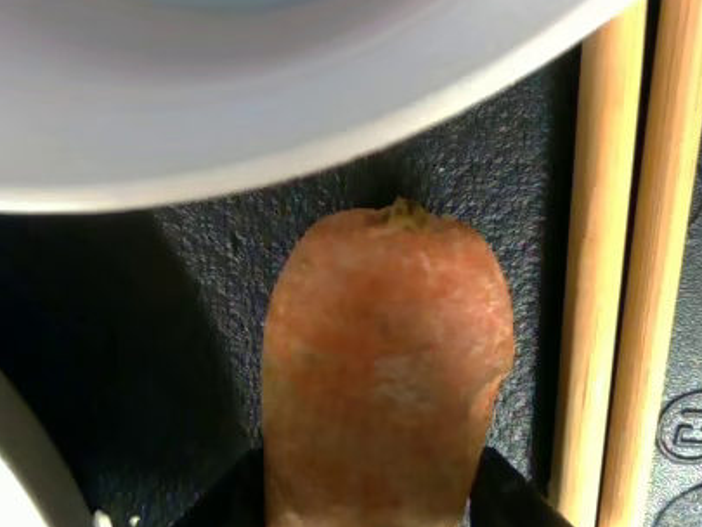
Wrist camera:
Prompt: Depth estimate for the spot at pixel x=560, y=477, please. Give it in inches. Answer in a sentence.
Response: The spot at pixel x=560, y=477 is at a depth of 3.7 in.

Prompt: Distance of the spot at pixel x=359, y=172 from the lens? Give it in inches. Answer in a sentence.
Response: The spot at pixel x=359, y=172 sits 3.3 in from the camera.

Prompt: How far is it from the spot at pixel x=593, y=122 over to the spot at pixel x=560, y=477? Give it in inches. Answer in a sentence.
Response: The distance from the spot at pixel x=593, y=122 to the spot at pixel x=560, y=477 is 2.3 in.

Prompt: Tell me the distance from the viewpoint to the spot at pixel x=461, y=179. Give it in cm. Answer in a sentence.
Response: The estimated depth of the spot at pixel x=461, y=179 from the camera is 8.4 cm.

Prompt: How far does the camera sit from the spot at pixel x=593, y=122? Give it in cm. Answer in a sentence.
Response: The depth of the spot at pixel x=593, y=122 is 7.8 cm.

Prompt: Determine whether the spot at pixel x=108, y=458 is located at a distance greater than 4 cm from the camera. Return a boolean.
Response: true

